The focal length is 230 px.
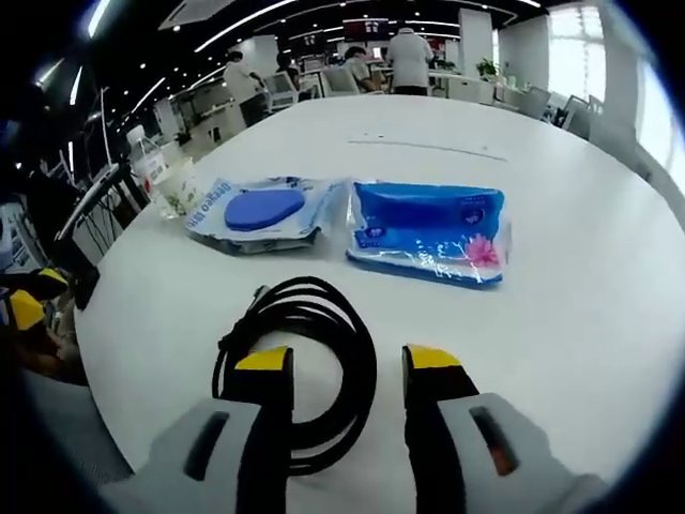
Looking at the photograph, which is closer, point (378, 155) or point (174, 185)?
point (174, 185)

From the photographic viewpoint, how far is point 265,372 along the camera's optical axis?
7.8 cm

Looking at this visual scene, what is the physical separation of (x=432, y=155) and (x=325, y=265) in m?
0.253

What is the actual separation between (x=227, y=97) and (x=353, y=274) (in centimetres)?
569.7

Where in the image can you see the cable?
(321, 311)

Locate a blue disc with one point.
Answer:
(262,211)

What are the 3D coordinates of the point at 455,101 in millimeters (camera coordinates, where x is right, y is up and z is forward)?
(420, 587, 652)

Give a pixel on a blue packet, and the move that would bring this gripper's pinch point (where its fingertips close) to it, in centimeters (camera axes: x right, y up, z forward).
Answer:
(428, 230), offset (5.9, 7.5, 5.7)

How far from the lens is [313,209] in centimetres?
23.3

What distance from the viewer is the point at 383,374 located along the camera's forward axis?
123mm

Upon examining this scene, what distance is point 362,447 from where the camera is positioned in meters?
0.093

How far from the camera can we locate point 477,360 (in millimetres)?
116

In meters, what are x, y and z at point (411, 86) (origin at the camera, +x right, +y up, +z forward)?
(0.719, 1.847, 1.921)

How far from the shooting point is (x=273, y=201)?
0.249 m

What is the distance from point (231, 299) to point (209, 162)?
482 millimetres

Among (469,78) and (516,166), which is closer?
(516,166)

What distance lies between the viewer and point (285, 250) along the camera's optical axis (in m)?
0.210

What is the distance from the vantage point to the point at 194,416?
4.5cm

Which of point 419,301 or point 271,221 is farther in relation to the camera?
point 271,221

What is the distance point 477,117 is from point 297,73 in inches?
104.53
